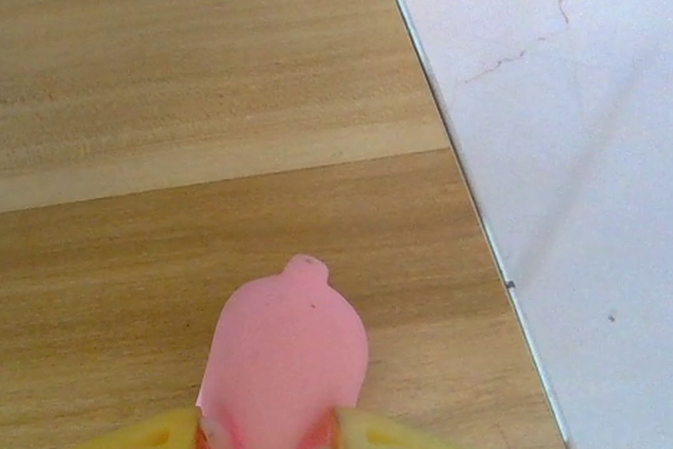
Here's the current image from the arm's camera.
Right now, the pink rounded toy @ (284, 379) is 0.5 in from the gripper tips.
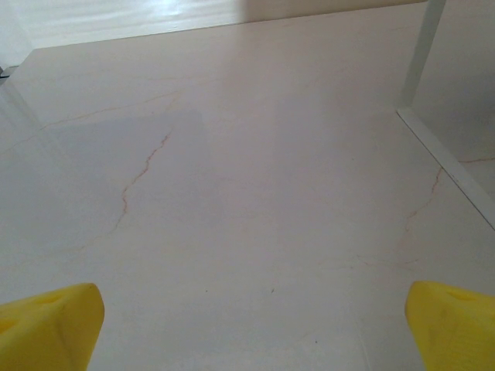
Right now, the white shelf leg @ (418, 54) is 8.4 in from the gripper tips.
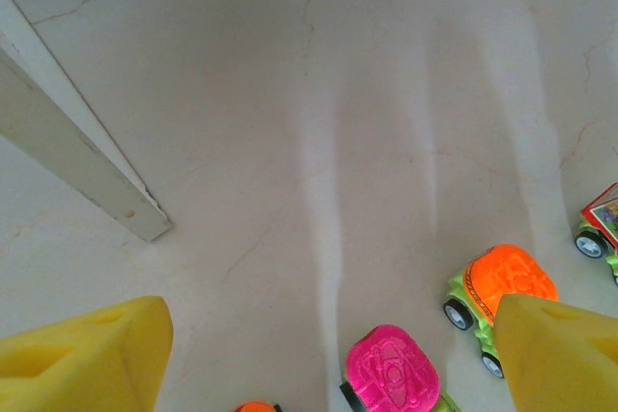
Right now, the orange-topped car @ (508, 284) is 3.0 in from the gripper tips.
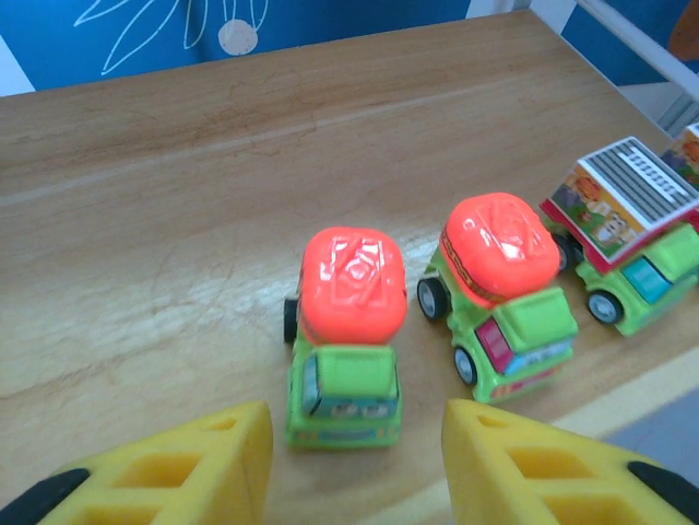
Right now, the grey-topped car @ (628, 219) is 3.6 in from the gripper tips.
